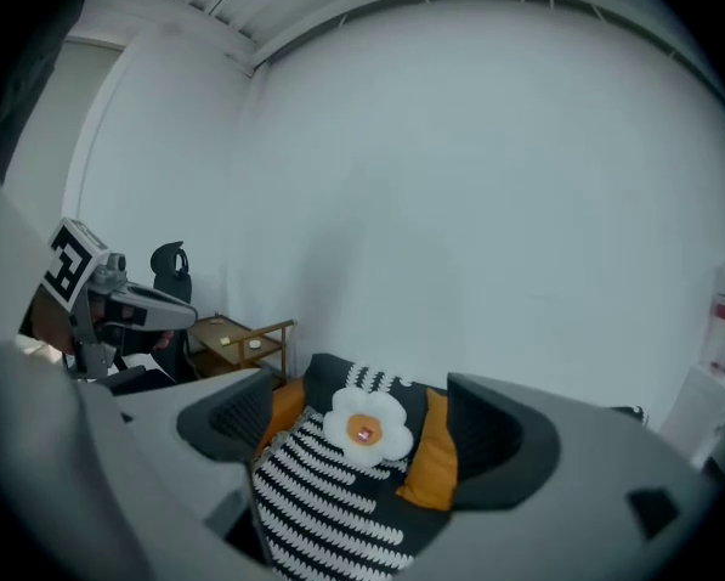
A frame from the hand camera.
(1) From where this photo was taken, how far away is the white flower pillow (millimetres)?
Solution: Approximately 571 mm
